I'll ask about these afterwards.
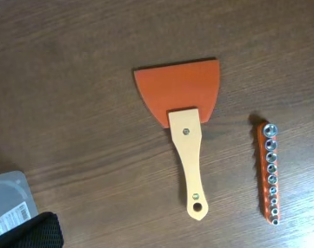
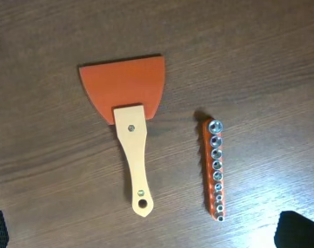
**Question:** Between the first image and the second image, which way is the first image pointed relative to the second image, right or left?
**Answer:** left

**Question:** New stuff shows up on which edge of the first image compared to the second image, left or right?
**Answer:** left

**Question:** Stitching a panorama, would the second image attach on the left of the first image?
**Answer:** no

